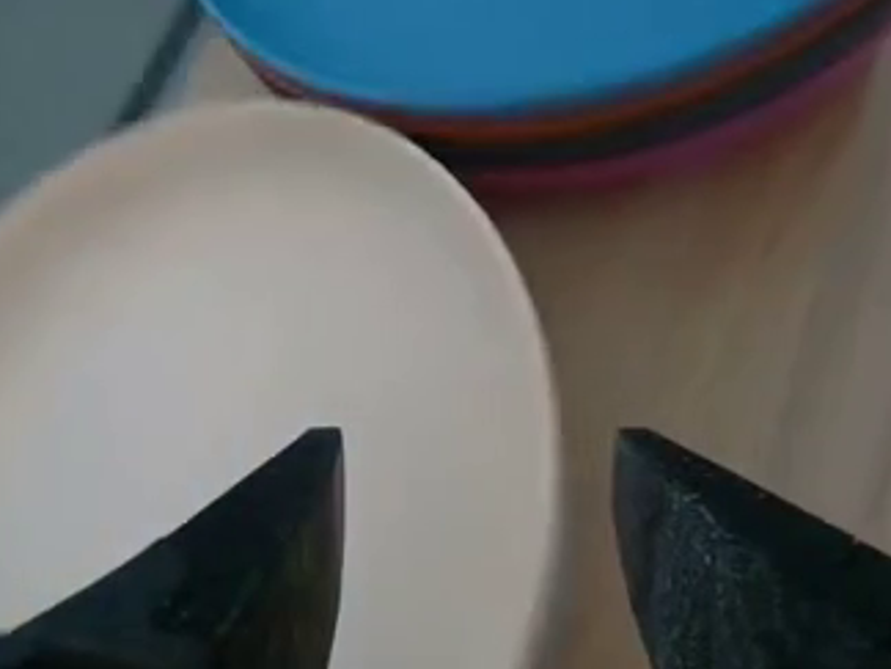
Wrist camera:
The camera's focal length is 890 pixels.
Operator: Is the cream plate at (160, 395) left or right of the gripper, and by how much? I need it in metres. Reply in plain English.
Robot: 0.073 m to the left, approximately.
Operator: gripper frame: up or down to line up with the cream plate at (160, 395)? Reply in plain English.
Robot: Move the gripper down.
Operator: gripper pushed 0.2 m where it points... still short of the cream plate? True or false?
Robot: false
